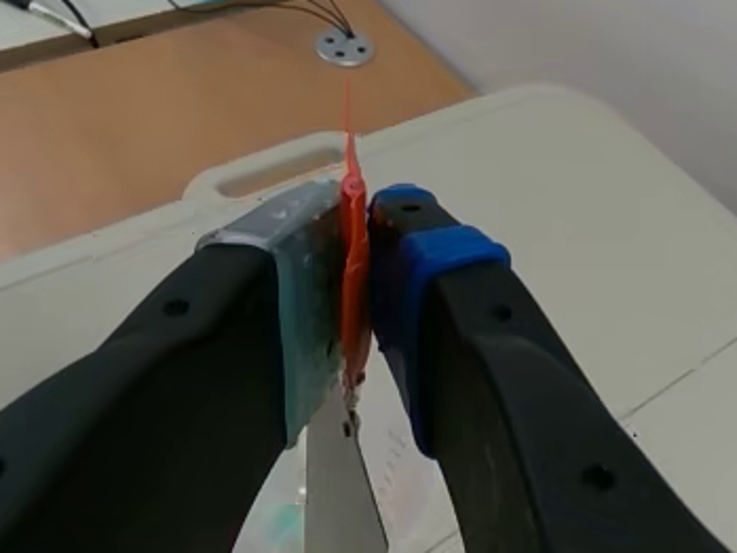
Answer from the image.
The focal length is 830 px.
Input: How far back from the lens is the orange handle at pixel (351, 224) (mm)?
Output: 123 millimeters
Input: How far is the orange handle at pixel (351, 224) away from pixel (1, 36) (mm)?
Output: 987 millimeters
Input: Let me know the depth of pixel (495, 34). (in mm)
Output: 955 millimeters
